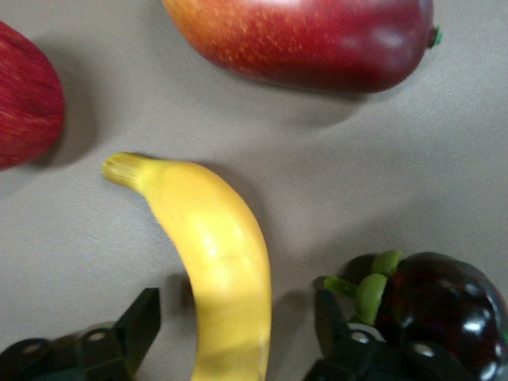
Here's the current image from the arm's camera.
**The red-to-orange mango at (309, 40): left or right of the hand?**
right

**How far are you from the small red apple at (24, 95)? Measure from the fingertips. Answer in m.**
0.139m

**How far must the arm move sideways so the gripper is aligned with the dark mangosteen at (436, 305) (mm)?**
80mm right

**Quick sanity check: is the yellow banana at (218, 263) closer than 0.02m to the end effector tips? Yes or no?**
no

